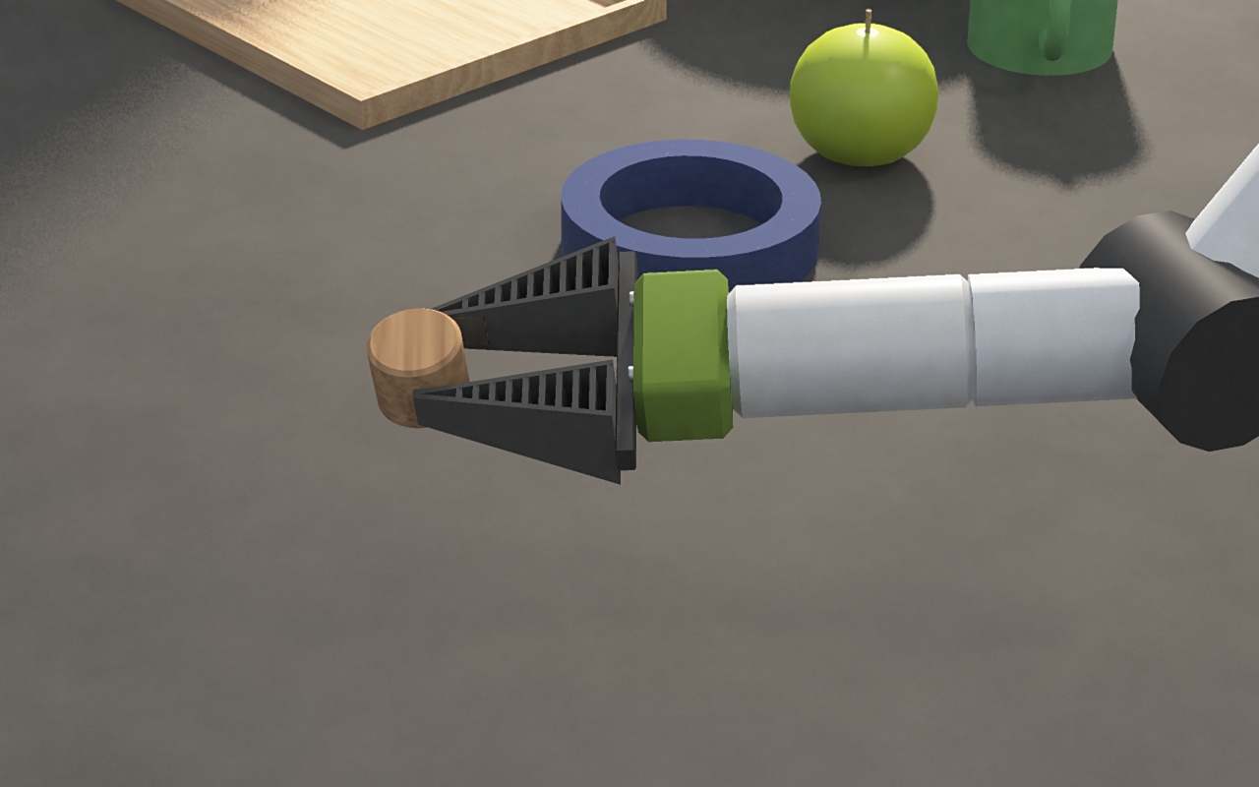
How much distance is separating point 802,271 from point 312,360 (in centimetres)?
20.6

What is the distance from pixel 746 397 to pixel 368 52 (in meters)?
0.494

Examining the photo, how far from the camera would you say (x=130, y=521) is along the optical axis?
39.44 inches

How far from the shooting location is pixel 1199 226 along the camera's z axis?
0.907m

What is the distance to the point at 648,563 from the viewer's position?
983 millimetres

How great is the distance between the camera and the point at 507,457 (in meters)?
1.041

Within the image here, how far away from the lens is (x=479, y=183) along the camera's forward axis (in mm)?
1233

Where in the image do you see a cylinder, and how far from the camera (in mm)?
(413,359), 912 mm

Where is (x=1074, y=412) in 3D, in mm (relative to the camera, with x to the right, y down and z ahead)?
(169, 7, 1072)

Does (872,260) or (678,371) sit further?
(872,260)

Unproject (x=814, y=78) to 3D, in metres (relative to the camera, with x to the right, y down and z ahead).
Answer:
(0.080, -0.136, 1.222)

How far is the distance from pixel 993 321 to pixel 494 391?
0.526ft

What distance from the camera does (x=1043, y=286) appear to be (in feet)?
2.955

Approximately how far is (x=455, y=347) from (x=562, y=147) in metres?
0.364

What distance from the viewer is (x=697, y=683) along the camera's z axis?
924 millimetres

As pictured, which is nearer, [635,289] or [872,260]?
[635,289]

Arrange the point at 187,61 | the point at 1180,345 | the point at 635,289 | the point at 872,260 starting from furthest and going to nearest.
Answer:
the point at 187,61 → the point at 872,260 → the point at 635,289 → the point at 1180,345

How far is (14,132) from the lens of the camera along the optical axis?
1.272m
